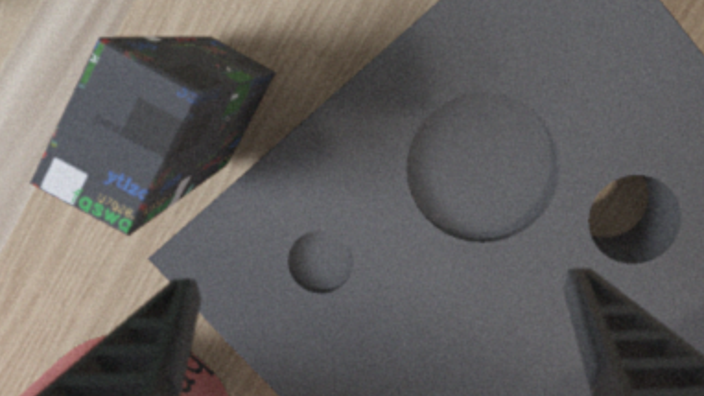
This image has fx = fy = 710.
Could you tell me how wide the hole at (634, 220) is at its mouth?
1.1 in.
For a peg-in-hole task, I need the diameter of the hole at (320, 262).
0.8 in.
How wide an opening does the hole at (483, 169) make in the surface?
1.8 in.
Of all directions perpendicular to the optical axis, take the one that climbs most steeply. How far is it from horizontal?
14 deg.
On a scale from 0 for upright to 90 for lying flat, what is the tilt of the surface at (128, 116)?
90 deg.
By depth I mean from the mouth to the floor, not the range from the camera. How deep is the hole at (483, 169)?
0.2 in.
